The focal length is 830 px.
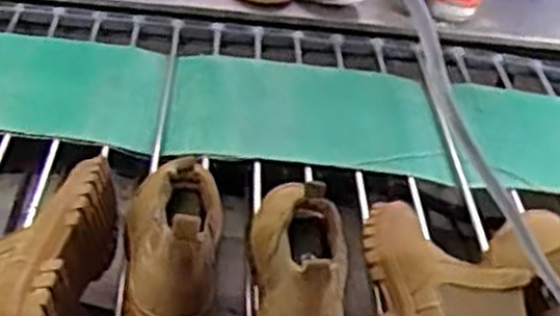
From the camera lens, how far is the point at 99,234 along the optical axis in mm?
883

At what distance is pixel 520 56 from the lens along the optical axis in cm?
163.3

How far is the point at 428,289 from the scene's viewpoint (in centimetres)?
91.7

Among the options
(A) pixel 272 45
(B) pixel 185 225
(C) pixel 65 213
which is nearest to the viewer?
(B) pixel 185 225

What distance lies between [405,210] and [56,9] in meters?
0.745

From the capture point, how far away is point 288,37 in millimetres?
1513

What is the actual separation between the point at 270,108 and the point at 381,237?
1.038ft

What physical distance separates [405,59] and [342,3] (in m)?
0.155

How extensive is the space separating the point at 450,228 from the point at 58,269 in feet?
3.860

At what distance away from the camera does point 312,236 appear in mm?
863

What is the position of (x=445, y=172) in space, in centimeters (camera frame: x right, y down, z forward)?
(23.8, 2.1, 125.2)

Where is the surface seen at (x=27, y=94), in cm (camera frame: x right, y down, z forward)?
(-37.5, -9.6, 119.4)

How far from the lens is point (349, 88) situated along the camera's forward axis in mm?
1350

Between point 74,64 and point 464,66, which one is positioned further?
point 464,66

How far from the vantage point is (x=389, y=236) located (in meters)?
1.011

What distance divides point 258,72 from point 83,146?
339 millimetres

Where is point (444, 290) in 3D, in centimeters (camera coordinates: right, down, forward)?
(17.2, 14.1, 90.9)

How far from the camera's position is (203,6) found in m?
1.444

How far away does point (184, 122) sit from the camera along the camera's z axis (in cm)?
119.7

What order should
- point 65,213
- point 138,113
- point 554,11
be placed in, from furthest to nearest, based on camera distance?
point 554,11, point 138,113, point 65,213

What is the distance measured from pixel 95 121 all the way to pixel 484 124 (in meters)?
0.778

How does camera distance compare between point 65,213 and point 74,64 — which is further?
point 74,64

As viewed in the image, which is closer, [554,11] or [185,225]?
[185,225]
